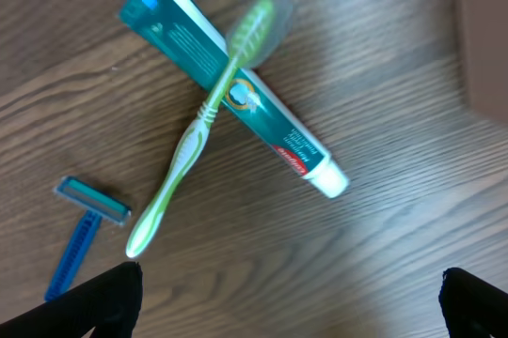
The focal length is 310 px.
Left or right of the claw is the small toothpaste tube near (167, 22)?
Aligning the TCP with the small toothpaste tube near (167, 22) requires a shift to the left.

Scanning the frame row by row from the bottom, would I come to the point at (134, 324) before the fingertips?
Yes.

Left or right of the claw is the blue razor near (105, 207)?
Aligning the TCP with the blue razor near (105, 207) requires a shift to the left.

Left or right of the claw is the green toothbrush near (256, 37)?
Aligning the TCP with the green toothbrush near (256, 37) requires a shift to the left.

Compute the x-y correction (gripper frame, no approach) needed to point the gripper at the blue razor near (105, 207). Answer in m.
The in-plane displacement from the gripper axis to the blue razor near (105, 207) amounts to 0.112 m to the left and 0.028 m down.

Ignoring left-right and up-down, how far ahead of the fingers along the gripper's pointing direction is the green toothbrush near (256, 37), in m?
To be level with the green toothbrush near (256, 37), the gripper must still advance 0.080 m.

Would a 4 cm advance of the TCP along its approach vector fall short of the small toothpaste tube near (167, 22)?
yes

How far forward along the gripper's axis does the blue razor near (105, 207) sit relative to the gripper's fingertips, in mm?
Along the gripper's pointing direction, the blue razor near (105, 207) lies ahead of the fingertips by 82 mm.

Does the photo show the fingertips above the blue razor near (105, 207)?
No.

